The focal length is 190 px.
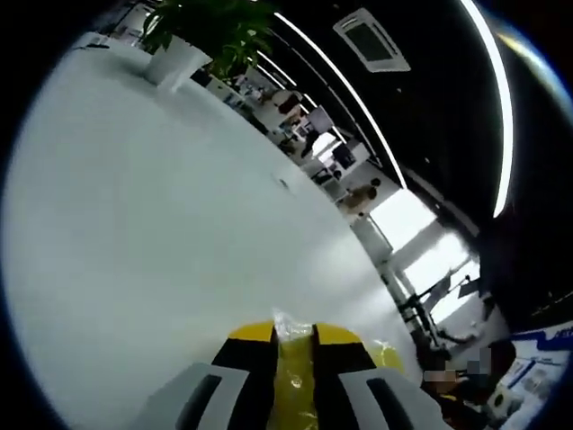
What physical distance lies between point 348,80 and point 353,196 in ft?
8.159

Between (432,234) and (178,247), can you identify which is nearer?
(178,247)

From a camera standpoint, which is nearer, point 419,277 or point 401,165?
point 419,277

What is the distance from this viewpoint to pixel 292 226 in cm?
35.7

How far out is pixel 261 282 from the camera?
0.180m

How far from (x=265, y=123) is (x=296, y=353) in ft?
8.919

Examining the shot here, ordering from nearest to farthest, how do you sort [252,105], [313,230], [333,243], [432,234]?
[313,230] → [333,243] → [252,105] → [432,234]

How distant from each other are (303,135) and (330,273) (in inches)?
124.71

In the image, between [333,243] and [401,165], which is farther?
[401,165]

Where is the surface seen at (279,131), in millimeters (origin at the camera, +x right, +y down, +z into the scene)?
(-133, -1417, 3022)

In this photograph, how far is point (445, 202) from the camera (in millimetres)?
3198

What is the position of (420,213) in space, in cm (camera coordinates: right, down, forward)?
(367.3, -13.1, 431.6)

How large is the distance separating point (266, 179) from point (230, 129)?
22.9 centimetres

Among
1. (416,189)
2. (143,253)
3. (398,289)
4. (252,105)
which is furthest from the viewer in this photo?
(416,189)

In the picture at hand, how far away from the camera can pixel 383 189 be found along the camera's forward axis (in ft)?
17.916

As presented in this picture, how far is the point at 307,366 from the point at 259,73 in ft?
23.532

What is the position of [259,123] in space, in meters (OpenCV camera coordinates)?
(-0.383, -1.279, 2.429)

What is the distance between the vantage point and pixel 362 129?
514.8 cm

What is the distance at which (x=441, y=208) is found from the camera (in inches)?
137.90

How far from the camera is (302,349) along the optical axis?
0.083 metres

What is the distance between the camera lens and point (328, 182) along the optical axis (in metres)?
3.132

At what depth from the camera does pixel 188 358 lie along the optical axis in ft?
0.247
